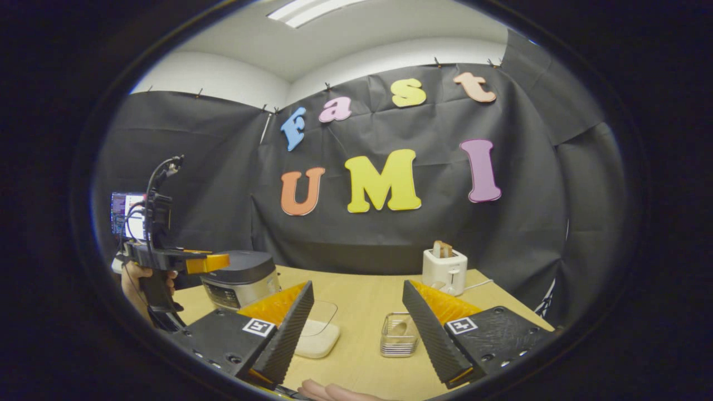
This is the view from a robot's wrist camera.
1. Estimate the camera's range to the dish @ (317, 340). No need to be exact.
32 centimeters.
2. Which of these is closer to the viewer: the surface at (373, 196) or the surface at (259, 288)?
The surface at (259, 288).
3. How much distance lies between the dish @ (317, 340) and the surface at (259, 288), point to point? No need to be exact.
21 centimeters.
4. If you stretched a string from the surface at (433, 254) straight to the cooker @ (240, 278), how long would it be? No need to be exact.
66 centimeters.
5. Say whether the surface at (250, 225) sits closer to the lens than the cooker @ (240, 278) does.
No.
